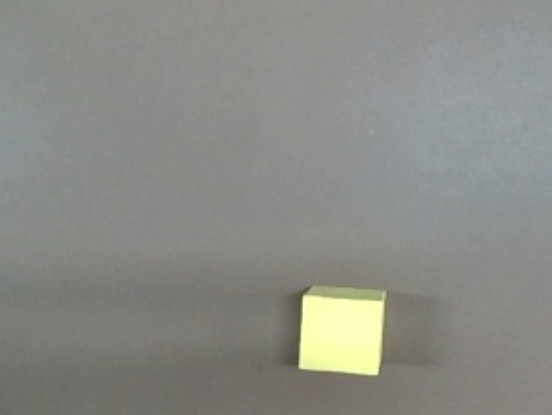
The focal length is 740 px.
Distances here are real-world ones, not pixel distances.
Between pixel column 101, row 301 and pixel column 217, row 273, the distance is 10.5 cm.
The camera is separated from pixel column 101, row 301 by 67.8 cm.
The distance from the camera to pixel column 214, row 263 comes out to 65.8 cm.
